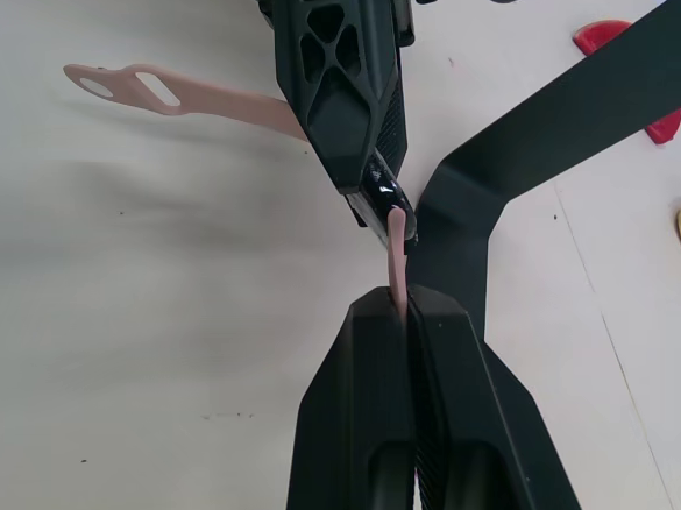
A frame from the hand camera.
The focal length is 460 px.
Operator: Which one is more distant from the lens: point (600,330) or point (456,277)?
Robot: Point (600,330).
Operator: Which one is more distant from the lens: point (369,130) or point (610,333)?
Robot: Point (610,333).
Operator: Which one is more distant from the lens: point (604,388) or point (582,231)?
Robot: Point (582,231).
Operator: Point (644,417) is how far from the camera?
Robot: Approx. 28.0 centimeters.
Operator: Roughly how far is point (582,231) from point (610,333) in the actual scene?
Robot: Approx. 7.4 centimeters.
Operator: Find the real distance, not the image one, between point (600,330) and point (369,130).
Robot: Approx. 26.2 centimeters.
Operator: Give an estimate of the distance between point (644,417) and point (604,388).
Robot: Approx. 4.0 centimeters.
